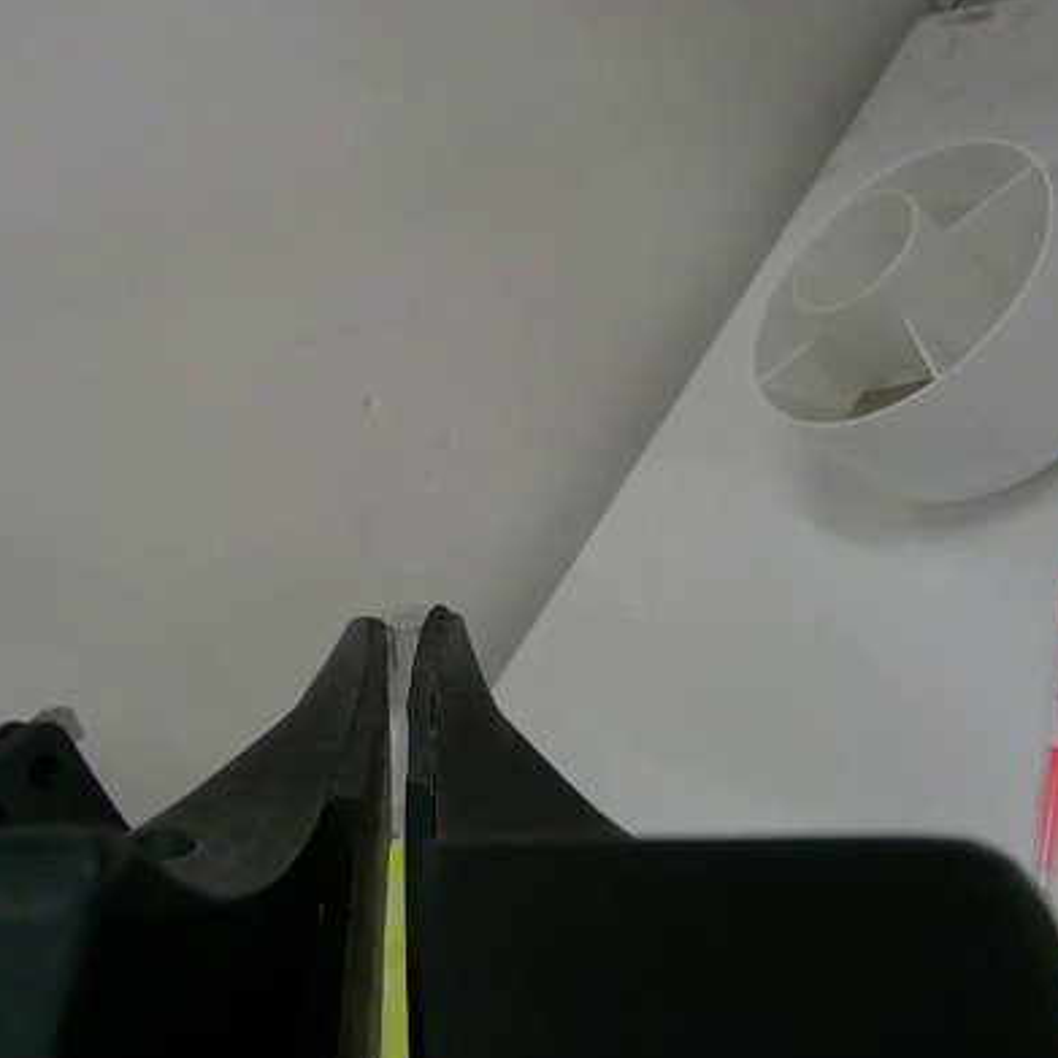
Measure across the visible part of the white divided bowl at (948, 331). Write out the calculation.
Actual size ≈ 14.3 cm
Edges: (841, 205), (1053, 462)
Apparent size = sqrt((1053 - 841)^2 + (462 - 205)^2) = 333 px
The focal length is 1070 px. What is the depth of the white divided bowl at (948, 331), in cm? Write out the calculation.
Distance from the camera = focal length * actual size / apparent size = 1070 * 14.3 / 333 = 45.9 cm
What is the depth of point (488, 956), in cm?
3.1
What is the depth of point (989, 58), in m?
0.640
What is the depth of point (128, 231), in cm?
63.6
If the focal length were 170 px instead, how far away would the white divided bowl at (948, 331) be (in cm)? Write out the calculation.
Distance from the camera = focal length * actual size / apparent size = 170 * 14.3 / 333 = 7.3 cm
